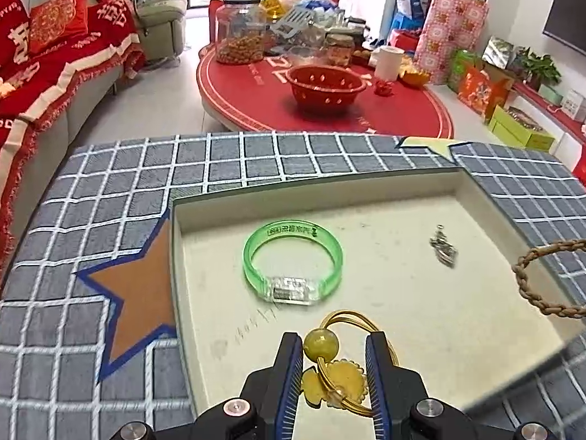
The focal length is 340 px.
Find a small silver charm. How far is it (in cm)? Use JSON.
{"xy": [443, 250], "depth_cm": 28.9}
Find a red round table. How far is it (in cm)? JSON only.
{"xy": [257, 94], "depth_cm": 74.6}
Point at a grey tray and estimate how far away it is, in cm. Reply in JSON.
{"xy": [309, 196], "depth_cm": 29.3}
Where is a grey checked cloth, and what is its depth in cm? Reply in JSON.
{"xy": [70, 363], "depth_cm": 17.6}
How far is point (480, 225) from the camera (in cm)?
33.1
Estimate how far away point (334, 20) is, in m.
1.04
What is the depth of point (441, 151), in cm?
43.2
